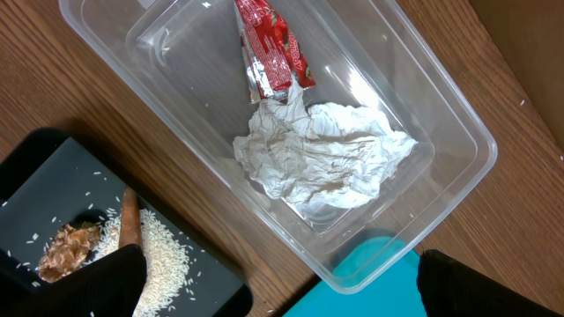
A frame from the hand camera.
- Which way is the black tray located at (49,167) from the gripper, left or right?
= left
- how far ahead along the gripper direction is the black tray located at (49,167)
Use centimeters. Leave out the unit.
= 18.6
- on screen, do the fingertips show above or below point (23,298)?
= above
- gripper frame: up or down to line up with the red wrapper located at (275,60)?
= up
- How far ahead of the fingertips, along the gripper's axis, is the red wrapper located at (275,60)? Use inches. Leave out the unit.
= 8.4
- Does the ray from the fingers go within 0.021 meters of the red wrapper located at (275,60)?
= nope
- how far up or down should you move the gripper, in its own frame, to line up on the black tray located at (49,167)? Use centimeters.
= down: 6.3
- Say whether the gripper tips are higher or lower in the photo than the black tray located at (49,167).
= lower
